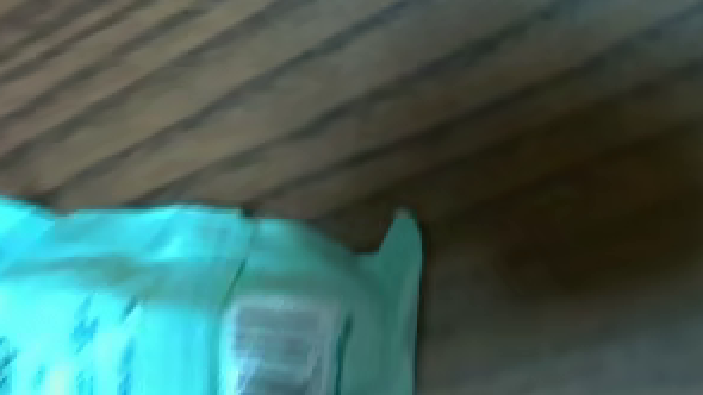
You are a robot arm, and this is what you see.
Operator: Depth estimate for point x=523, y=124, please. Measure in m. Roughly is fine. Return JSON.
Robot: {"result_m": 0.12}
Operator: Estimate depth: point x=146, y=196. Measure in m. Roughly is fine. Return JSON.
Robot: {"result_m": 0.14}
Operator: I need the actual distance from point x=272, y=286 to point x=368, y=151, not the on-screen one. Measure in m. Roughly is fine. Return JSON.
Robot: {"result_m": 0.03}
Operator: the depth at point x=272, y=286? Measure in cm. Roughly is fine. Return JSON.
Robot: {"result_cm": 11}
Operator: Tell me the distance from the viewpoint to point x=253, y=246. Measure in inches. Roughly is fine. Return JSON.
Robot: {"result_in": 5}
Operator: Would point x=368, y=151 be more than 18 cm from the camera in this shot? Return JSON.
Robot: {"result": false}
